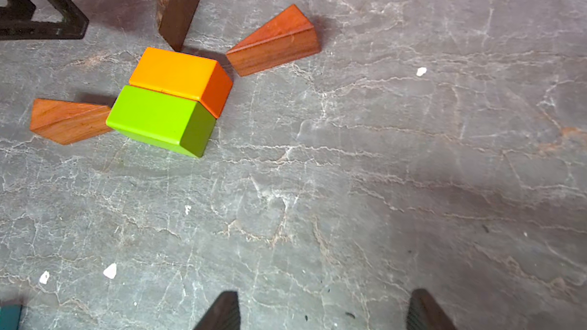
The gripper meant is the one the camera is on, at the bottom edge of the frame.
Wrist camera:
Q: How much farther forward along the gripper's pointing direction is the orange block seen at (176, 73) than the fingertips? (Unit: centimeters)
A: Around 15.5 cm to go.
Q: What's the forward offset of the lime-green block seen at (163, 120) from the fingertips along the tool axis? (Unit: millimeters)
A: 131 mm or so.
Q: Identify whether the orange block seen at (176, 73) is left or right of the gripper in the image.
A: Hmm, left.
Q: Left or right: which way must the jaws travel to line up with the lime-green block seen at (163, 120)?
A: Hmm, left.
